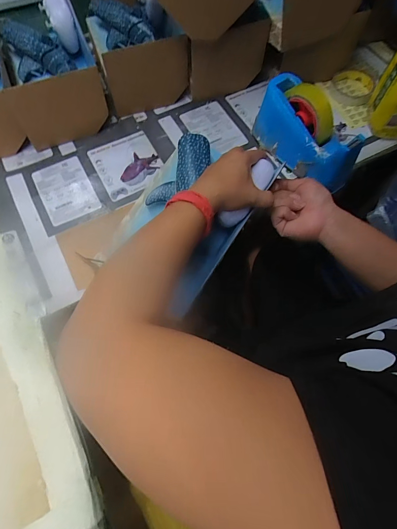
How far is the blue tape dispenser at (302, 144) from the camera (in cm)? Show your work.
Endpoints: (264, 95), (351, 171)
True span ≈ 20.3 cm
Apparent span = √((351 - 264)² + (171 - 95)²) = 116 px
Focal length ≈ 310 px
Distance = focal length · true span / apparent span = 310 · 20.3 / 116 = 54.2 cm
